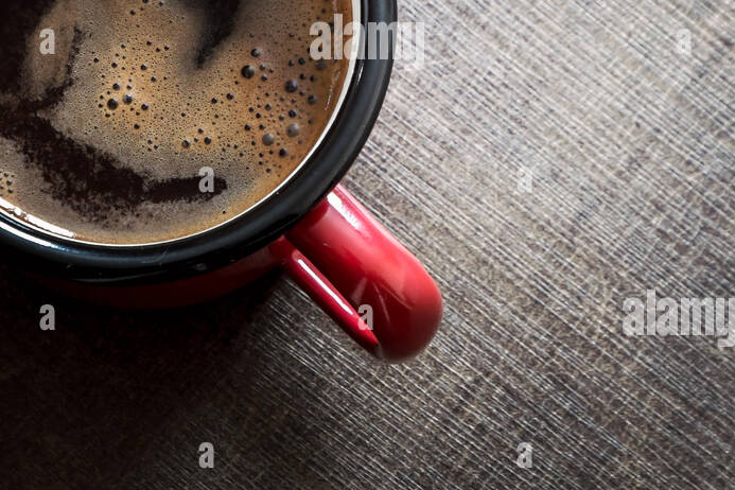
The direct distance between the red mug handle at (362,277) and the red enamel mug at (284,215) works out to 0.020 m.
The difference in camera distance, pixel (657,395) minus the red enamel mug at (284,215), is 0.090 m.
In the comparison between pixel (457,458) and the black mug rim at (187,246), the closer to the camera is the black mug rim at (187,246).
The scene depth at the red mug handle at (362,277) is 0.322 m.
